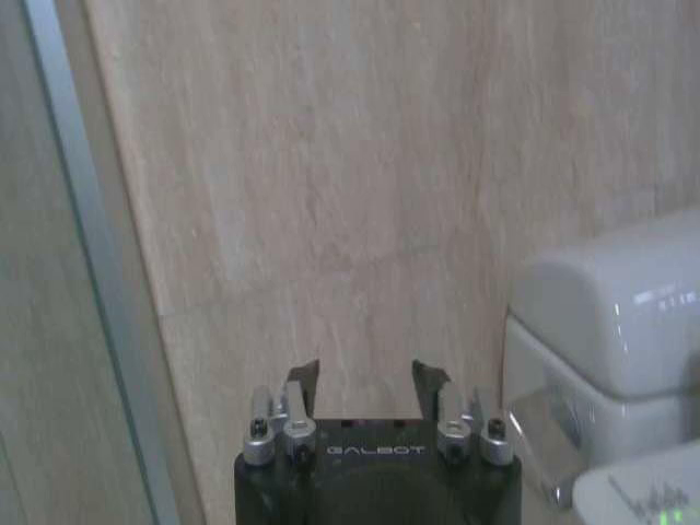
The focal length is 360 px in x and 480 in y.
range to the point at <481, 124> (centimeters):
37.1
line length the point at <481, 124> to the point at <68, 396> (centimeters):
53.1
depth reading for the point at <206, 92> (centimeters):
34.8
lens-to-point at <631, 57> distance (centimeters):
36.4
